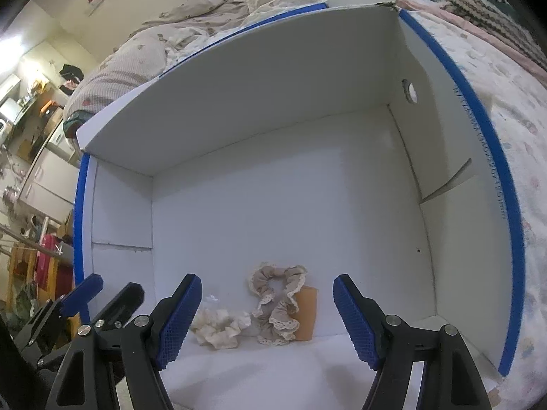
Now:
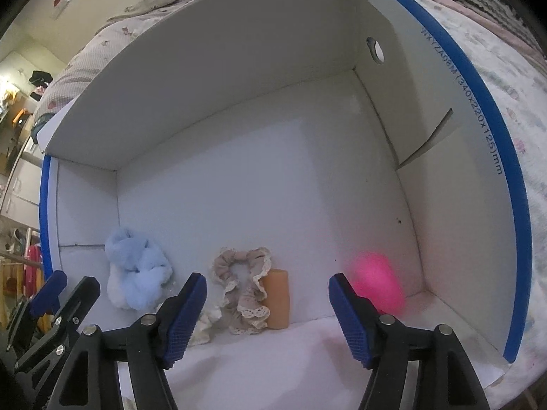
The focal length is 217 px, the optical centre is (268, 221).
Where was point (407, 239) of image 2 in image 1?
[424, 266]
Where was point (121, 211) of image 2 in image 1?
[155, 217]
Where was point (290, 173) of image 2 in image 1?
[326, 199]
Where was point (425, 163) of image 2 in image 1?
[445, 201]
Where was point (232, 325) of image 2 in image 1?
[261, 335]
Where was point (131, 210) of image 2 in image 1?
[166, 217]
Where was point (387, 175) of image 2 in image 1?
[412, 208]
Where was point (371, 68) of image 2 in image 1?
[405, 108]
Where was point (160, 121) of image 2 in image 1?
[205, 136]
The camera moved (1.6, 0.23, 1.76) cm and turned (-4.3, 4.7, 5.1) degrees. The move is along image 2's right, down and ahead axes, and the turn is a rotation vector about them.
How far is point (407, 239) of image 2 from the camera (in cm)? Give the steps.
In image 1: (424, 266)
Lens distortion: too large to triangulate
Depth by eye: about 14.6 cm
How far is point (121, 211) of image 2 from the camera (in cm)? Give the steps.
In image 1: (155, 217)
Lens distortion: too large to triangulate
Depth by eye: about 24.1 cm
